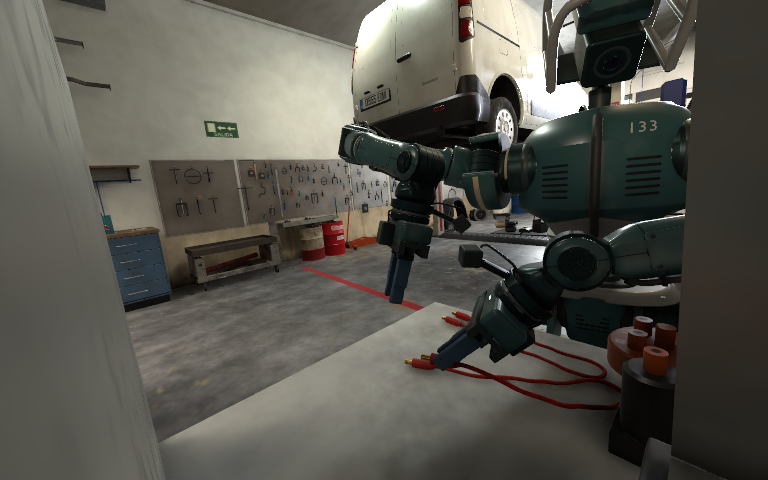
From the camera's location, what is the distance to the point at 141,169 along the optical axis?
3.814m

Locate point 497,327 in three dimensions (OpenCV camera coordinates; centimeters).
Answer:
(12.4, 9.6, 32.8)

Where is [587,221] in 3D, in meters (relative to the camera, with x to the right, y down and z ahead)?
(0.385, -0.035, 0.565)

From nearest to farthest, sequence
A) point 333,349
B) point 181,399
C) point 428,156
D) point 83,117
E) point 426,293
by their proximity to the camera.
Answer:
point 428,156 < point 181,399 < point 333,349 < point 426,293 < point 83,117

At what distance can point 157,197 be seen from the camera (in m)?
3.925

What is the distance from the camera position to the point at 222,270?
435.9 centimetres

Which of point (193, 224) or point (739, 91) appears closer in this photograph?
point (739, 91)

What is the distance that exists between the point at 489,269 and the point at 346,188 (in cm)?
575.4

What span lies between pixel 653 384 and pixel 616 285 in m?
0.441

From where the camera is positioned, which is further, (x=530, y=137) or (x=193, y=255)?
(x=193, y=255)

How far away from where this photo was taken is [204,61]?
4193 millimetres

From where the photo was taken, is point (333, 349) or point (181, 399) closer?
point (181, 399)

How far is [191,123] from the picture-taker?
13.585 ft

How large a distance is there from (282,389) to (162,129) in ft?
15.424

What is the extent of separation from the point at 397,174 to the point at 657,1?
60.0cm

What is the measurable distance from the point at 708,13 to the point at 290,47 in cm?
607.9

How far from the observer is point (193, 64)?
13.480 ft

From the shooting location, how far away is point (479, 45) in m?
2.756

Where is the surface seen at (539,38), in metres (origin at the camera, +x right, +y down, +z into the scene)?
(1.948, -2.524, 3.747)

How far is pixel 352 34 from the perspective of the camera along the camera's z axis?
537.8 cm

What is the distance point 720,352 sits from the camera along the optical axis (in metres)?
0.141

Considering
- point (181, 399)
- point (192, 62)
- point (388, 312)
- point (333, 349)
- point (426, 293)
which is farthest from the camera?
point (192, 62)

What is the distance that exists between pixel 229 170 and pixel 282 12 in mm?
2544
